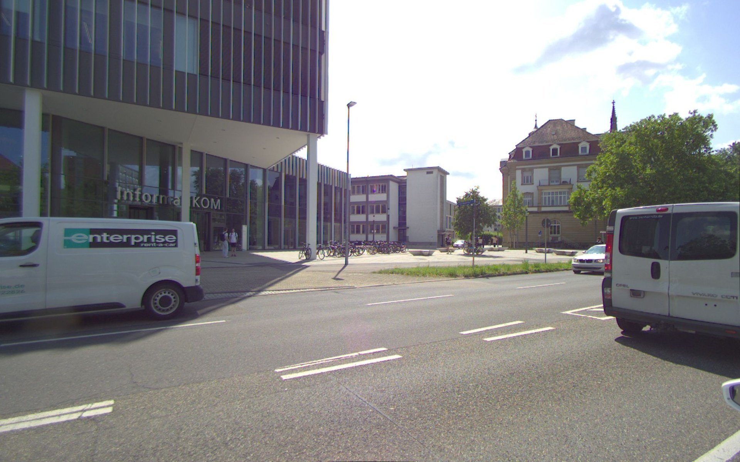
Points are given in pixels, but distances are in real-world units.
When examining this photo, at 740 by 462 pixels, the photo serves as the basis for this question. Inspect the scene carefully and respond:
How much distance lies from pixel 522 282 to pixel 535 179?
6024 cm

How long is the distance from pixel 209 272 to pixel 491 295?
655cm

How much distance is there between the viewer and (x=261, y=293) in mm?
10327

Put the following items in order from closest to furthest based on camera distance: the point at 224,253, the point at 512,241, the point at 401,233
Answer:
the point at 224,253 → the point at 512,241 → the point at 401,233

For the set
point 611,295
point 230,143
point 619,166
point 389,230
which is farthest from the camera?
point 389,230

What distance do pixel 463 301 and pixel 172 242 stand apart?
6244 mm

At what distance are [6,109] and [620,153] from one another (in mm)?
54798

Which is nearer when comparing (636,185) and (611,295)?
(611,295)

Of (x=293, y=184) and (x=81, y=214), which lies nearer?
(x=81, y=214)

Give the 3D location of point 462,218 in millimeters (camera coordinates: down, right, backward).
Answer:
(-1349, 8131, -34487)

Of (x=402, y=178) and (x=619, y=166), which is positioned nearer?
(x=619, y=166)

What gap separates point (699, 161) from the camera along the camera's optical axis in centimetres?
4317

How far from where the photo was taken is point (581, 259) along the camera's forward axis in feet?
61.7

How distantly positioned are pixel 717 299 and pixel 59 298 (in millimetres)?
9360

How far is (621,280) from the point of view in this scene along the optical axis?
5.40 m

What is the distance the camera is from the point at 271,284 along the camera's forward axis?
39.9ft

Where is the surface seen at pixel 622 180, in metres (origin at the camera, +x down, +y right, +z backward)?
(-6.06, 29.52, -44.82)

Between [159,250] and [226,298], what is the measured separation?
2.64 m

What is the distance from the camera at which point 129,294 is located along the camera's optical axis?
22.7 ft

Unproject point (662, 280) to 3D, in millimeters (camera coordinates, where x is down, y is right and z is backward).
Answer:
(586, 3788, -4967)

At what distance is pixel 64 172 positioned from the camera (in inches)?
883

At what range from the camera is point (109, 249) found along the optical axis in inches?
267

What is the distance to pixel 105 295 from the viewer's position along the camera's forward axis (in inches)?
264
